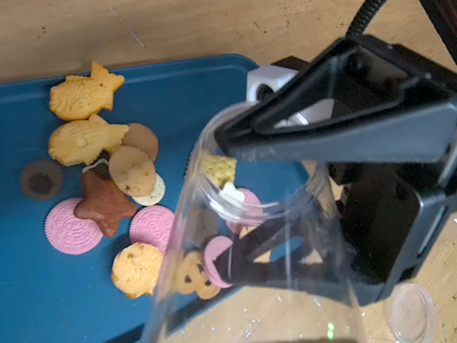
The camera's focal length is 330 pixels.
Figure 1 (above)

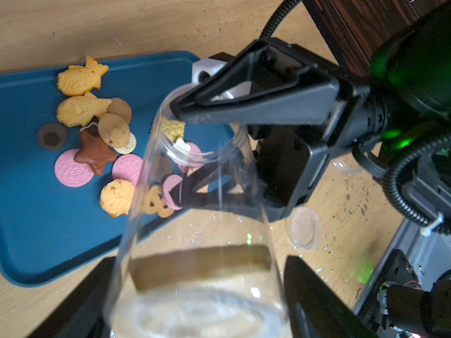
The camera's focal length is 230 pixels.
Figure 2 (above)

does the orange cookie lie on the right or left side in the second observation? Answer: left
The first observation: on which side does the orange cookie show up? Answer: left
